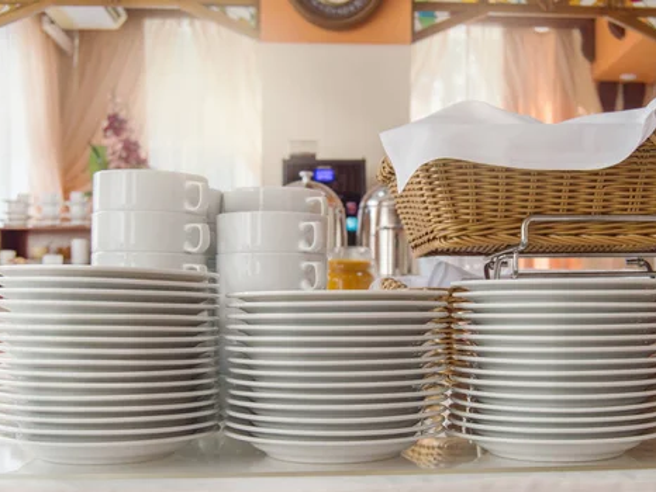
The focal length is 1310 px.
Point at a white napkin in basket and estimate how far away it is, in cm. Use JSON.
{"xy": [583, 142], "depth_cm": 135.0}
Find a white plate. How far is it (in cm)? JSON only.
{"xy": [100, 329], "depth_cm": 115.0}
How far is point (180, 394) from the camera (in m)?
1.173
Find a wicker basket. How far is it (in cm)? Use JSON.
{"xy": [613, 190], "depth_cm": 138.7}
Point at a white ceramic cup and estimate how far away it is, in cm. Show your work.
Location: (149, 232)
Edge pixels: (92, 231), (209, 234)
Apparent size = sqrt((209 - 92)^2 + (234 - 231)^2) = 117 px
True size: about 11.5 cm
Depth = focal length * true size / apparent size = 1310 * 11.5 / 117 = 128.8 cm
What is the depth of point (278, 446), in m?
1.164
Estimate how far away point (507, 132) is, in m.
1.332
